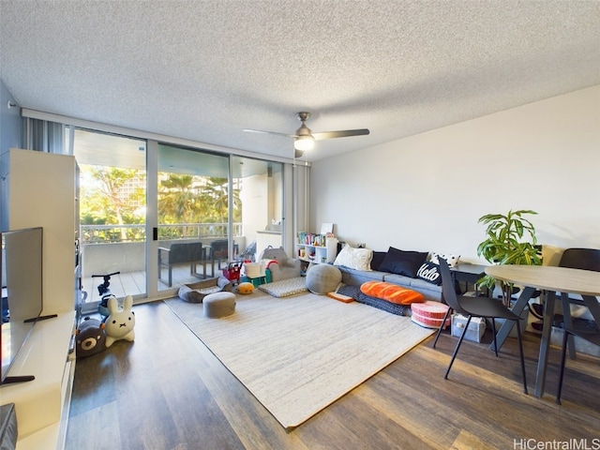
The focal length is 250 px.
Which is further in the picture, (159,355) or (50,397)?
(159,355)

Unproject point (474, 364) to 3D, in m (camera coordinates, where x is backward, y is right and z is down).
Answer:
(-2.15, 1.50, 1.20)

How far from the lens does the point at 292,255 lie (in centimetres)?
564

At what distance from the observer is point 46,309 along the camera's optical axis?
2.04 m

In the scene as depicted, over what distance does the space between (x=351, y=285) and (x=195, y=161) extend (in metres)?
3.37

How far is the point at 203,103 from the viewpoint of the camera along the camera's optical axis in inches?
109

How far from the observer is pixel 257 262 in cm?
455

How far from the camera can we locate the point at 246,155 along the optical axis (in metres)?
4.71

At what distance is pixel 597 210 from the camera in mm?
2490

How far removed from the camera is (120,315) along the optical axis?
252 centimetres

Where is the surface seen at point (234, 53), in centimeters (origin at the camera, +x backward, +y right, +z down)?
(-195, -51, -133)

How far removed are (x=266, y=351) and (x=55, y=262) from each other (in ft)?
6.36

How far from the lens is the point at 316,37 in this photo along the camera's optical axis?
179cm

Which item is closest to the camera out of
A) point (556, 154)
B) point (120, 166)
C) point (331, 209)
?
point (556, 154)

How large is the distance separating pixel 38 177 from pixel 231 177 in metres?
2.75

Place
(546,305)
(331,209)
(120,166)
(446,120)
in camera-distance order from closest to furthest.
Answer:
(546,305)
(446,120)
(120,166)
(331,209)

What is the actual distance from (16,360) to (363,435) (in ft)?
6.71

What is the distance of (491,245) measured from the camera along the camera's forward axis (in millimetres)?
2641

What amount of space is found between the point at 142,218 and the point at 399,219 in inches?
159

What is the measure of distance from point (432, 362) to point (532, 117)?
2.91 meters

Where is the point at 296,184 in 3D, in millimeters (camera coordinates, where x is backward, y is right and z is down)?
(-5602, -73, -911)

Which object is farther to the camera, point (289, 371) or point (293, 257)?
point (293, 257)

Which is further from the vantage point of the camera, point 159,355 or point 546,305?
point 159,355
